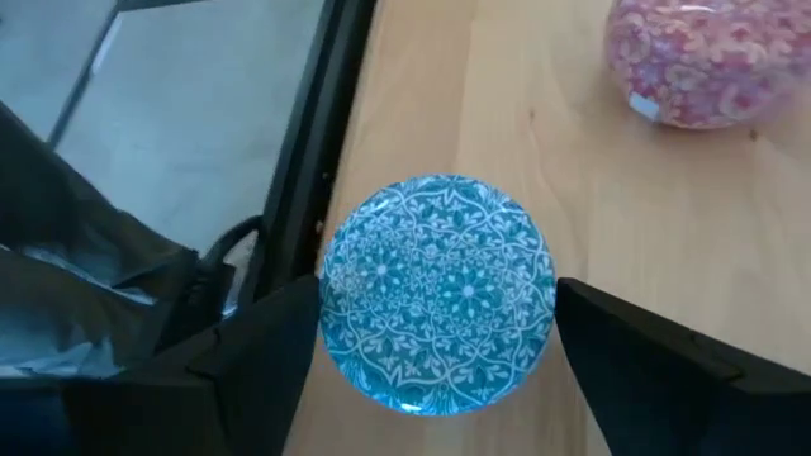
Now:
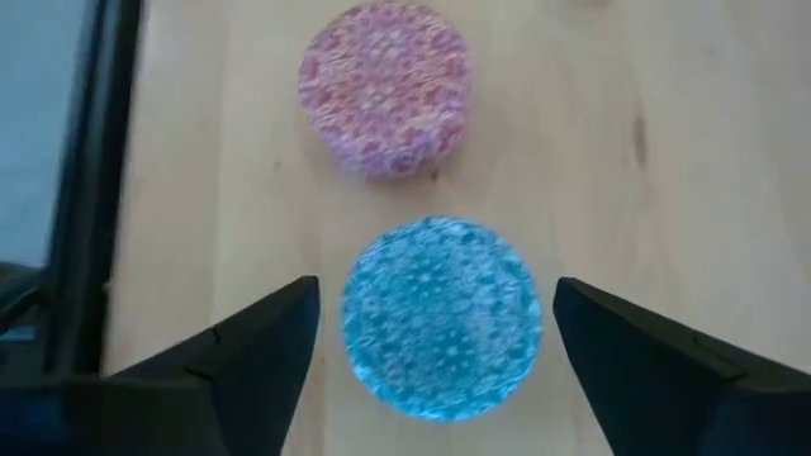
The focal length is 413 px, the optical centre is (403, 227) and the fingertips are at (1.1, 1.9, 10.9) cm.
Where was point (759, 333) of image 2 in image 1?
out of view
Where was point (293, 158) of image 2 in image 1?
[551, 108]
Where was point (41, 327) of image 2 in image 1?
[258, 254]
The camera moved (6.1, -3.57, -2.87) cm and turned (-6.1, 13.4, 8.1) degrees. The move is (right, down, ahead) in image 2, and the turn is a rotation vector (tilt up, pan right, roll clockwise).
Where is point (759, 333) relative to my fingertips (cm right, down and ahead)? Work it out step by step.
Same point in image 1: out of view, so can't triangulate
Depth by eye ≈ 15.2 cm
Right of the camera ≈ 13.3 cm
Down from the camera ≈ 4.0 cm
From the fingertips = (right, down, depth) − fingertips = (13.3, 4.0, 15.2) − (1.1, 1.9, 10.9) = (12.2, 2.1, 4.3) cm
Is that point where the fingertips would close? no
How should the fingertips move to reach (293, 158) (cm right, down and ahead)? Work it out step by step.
Same point in image 1: (551, 108)
Lens distortion: small
Corrected for the turn = (551, 108) rotated by (6.1, -13.4, -8.1) degrees = (432, 53)
Parallax in x = 432 − 293 = 139 px
Pixels from centre = 432 − 403 = 29 px
Depth = (focal length × move right − pixels from centre × move ahead) / parallax = (413 × 6.1 − 29 × (-2.87)) / 139 = (2519.3 − (-83.23)) / 139 = 2602.53 / 139 = 18.7 cm
Right of the camera = (x − centre x) × depth / focal length = (293 − 403) × 18.7 / 413 = -5.0 cm
Down from the camera = (y − centre y) × depth / focal length = (158 − 227) × 18.7 / 413 = -3.1 cm
From the fingertips = (right, down, depth) − fingertips = (-5.0, -3.1, 18.7) − (1.1, 1.9, 10.9) = (-6.1, -5.0, 7.8) cm
Is that point where the fingertips would close? no
